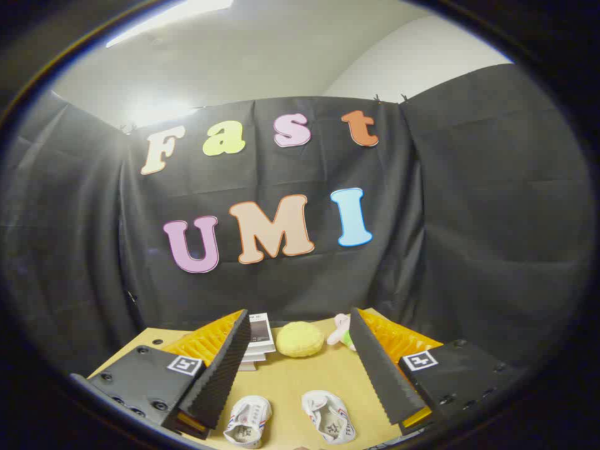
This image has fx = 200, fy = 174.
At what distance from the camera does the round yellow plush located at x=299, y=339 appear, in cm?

Approx. 55.4 centimetres

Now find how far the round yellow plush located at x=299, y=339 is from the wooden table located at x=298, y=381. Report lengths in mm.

Approx. 167 millimetres

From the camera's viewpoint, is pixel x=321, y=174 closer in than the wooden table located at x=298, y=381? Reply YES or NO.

NO

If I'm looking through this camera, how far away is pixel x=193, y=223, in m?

Approx. 0.958 metres

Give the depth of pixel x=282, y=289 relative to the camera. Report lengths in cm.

Approx. 97.8 centimetres

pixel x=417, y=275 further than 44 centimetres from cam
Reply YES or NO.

YES

